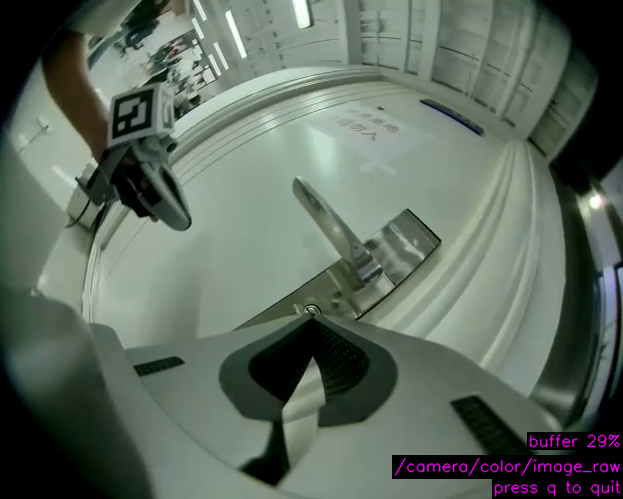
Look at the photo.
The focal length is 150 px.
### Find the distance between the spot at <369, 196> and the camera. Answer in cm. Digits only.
22

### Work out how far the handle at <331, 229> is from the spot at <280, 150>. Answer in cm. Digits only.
29

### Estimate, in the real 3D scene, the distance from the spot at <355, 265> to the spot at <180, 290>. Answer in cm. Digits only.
29

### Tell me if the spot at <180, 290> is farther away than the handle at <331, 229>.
yes

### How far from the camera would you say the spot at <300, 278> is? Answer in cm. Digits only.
19

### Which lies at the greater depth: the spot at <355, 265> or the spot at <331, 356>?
spot at <355, 265>

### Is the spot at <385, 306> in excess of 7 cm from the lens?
yes

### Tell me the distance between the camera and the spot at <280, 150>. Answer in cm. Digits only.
31

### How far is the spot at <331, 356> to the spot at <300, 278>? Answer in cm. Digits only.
11

